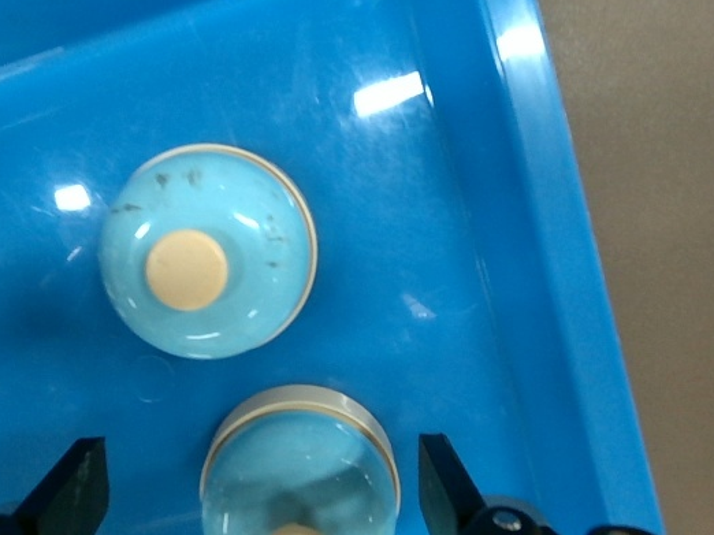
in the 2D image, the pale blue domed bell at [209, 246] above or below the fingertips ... above
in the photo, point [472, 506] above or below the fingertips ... below
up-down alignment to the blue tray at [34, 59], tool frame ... up by 0.119 m
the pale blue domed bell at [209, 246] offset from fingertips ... left by 0.011 m; up by 0.065 m; back by 0.027 m
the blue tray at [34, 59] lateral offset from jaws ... left by 0.072 m
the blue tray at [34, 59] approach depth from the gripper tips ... 0.016 m
